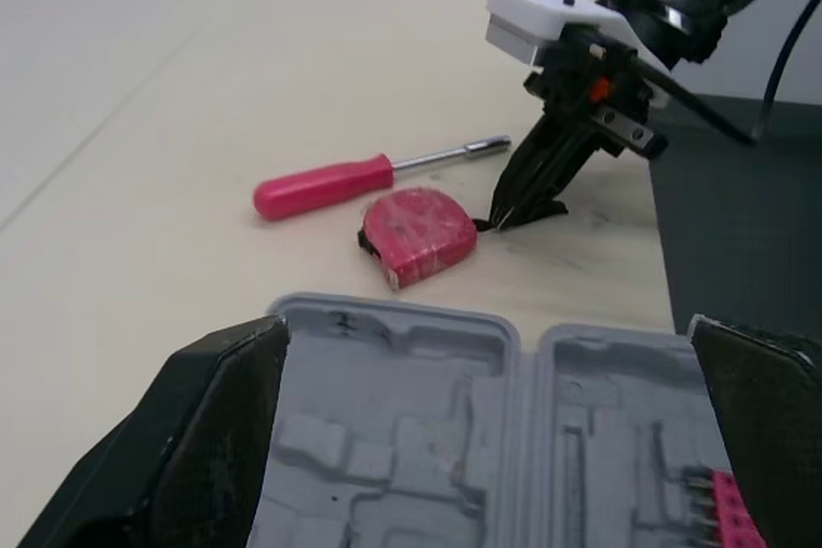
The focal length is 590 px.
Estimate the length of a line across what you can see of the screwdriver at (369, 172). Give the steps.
Actual size ≈ 16.7 cm
Edges: (254, 205), (501, 135)
Size in the image = √((501 − 254)² + (205 − 135)²) = 257 px
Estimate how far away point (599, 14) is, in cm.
26.1
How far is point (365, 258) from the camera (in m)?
0.32
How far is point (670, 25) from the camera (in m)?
0.29
